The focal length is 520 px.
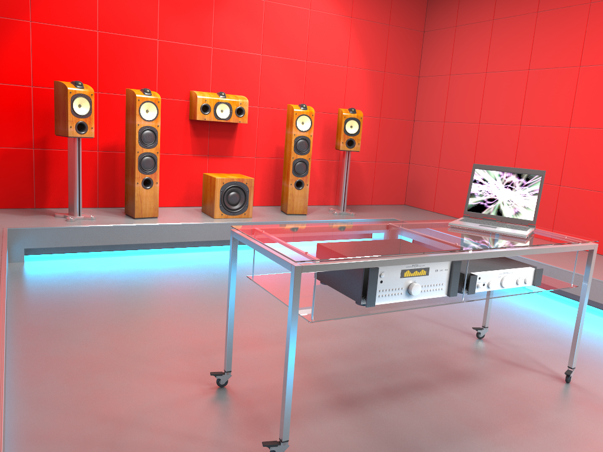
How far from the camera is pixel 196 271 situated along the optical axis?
12.5ft

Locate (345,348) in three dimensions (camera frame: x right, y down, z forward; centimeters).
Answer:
(22, 63, 267)

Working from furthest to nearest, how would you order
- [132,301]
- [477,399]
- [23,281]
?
1. [23,281]
2. [132,301]
3. [477,399]

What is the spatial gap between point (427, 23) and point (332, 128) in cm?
168

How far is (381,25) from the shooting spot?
567 cm

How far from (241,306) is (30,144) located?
2477mm

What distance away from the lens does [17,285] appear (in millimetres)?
3245

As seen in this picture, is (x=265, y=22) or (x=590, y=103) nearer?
(x=590, y=103)

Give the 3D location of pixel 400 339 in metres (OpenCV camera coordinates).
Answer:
(0.54, 0.62, 2.83)

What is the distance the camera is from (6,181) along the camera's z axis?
4268mm

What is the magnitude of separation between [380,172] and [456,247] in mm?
4150

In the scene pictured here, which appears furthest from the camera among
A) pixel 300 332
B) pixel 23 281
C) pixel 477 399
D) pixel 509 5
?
pixel 509 5

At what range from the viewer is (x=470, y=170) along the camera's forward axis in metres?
5.41

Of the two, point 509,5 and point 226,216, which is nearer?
point 226,216

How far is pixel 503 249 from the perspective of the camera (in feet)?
6.80

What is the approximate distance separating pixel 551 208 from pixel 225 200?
9.43 feet

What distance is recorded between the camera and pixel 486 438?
1958 millimetres

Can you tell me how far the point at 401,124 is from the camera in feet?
19.9

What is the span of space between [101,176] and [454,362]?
3416 mm

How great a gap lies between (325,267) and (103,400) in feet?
3.50

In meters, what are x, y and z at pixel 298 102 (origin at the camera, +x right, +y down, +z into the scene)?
(-0.03, -1.28, 5.38)

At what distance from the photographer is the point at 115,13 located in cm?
440

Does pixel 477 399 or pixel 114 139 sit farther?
pixel 114 139
